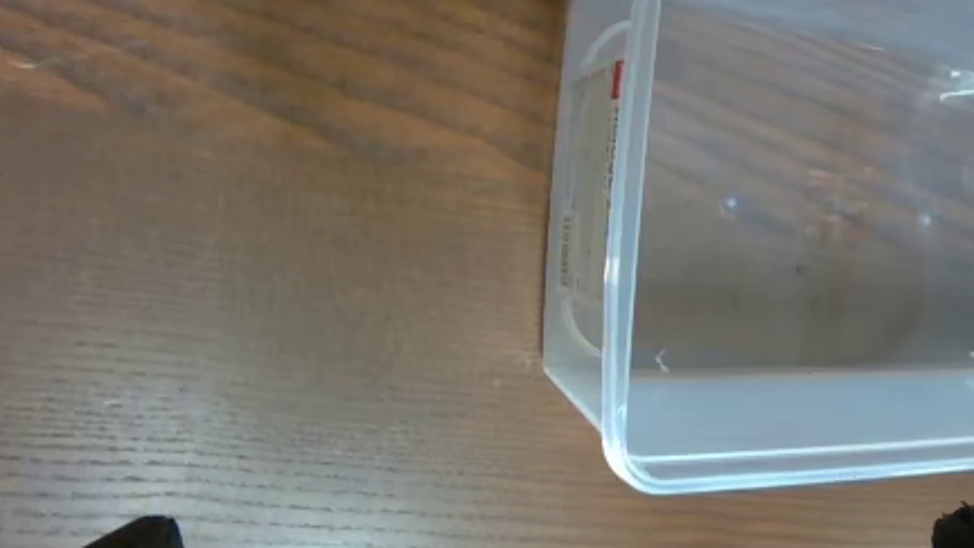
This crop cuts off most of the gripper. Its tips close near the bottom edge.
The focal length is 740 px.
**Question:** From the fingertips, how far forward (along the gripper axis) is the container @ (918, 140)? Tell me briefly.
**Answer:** 30 centimeters along the approach axis.

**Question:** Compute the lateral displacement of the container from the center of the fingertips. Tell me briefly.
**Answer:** Probably 17 centimeters right.

